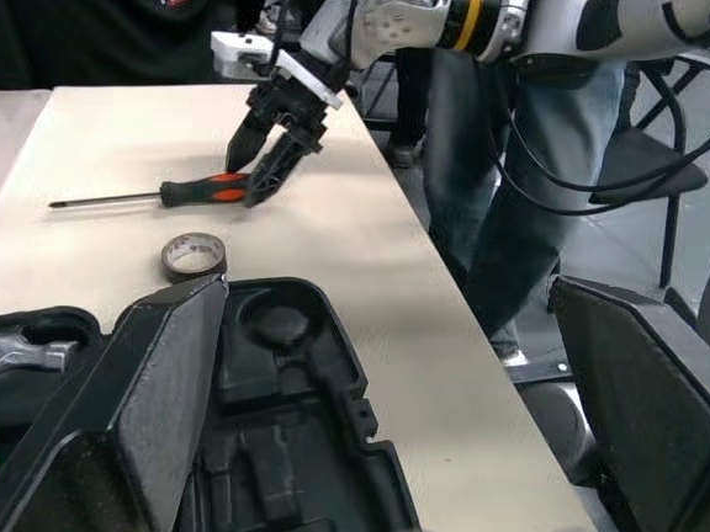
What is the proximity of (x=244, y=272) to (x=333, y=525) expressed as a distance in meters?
0.204

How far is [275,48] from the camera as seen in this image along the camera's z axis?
38.8 cm

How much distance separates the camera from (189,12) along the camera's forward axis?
0.760m

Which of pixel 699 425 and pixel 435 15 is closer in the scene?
pixel 699 425

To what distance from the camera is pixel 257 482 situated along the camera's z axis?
23.8 centimetres

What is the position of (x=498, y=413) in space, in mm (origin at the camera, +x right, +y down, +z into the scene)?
(90, 92, 304)

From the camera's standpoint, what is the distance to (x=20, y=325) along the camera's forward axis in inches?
11.67

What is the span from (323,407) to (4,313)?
0.751 feet

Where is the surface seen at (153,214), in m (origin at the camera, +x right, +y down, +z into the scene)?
(-0.176, -0.045, 0.421)

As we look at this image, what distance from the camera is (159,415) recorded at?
67 mm

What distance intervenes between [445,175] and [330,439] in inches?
28.00

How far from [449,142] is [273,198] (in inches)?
19.72

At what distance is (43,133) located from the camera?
20.54 inches

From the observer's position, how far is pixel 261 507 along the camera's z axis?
0.231 meters

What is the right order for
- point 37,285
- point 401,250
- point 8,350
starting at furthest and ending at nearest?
1. point 401,250
2. point 37,285
3. point 8,350

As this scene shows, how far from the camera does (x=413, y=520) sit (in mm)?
228

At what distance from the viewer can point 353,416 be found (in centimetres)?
26.8

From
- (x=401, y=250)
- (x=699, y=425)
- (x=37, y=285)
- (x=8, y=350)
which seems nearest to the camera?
(x=699, y=425)

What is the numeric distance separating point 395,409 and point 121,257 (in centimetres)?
24.1

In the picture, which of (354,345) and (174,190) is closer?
(354,345)

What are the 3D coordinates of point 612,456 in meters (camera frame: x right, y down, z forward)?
(0.043, 0.032, 0.081)

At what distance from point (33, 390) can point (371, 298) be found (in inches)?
8.77
